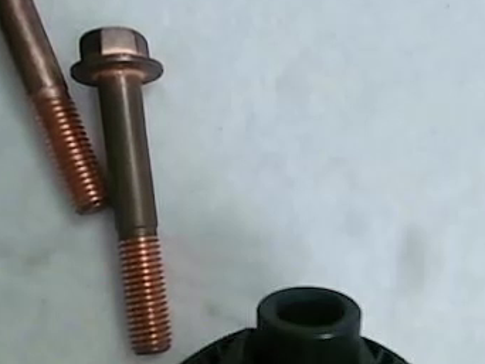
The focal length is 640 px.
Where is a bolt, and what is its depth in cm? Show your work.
Pixel: (116, 64)
Edges: (107, 27), (165, 289)
Apparent span = sqrt((165 - 107)**2 + (289 - 27)**2) = 268 px
Actual span ~ 6.2 cm
Depth = focal length * actual span / apparent span = 640 * 6.2 / 268 = 14.8 cm
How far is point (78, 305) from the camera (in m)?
0.156
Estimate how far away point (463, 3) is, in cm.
16.4
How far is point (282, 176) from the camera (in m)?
0.160
